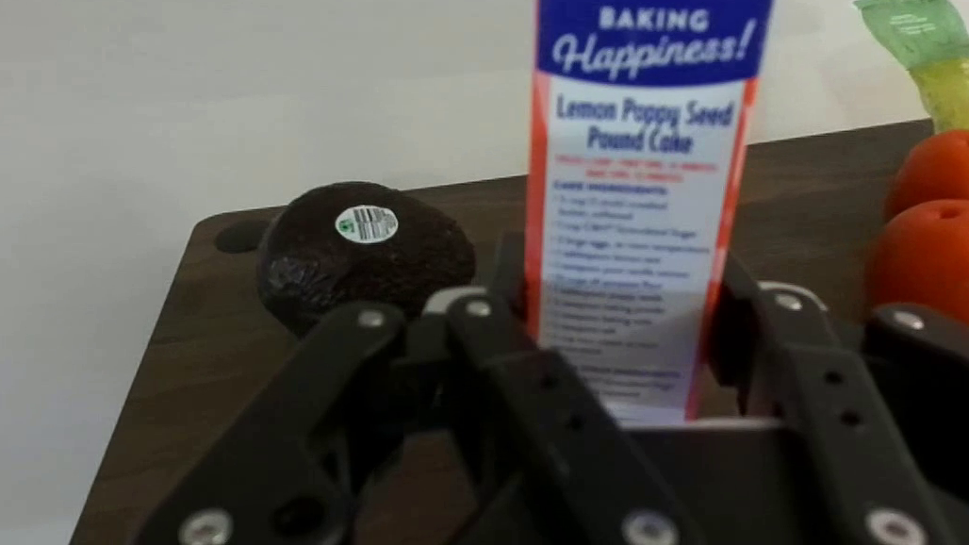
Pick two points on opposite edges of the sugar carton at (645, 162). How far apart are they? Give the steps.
Actual span: about 3.7 cm
Edge pixels: (530, 141), (739, 180)
Span in the image = sqrt((739 - 530)^2 + (180 - 141)^2) = 213 px
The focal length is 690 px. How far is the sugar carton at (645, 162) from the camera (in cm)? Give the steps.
Distance from the camera = focal length * actual span / span in the image = 690 * 3.7 / 213 = 12.0 cm
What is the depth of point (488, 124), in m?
0.54
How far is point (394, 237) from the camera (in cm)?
25.9
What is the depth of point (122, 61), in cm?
46.5
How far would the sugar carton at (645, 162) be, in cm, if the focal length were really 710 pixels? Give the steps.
Distance from the camera = focal length * actual span / span in the image = 710 * 3.7 / 213 = 12.3 cm
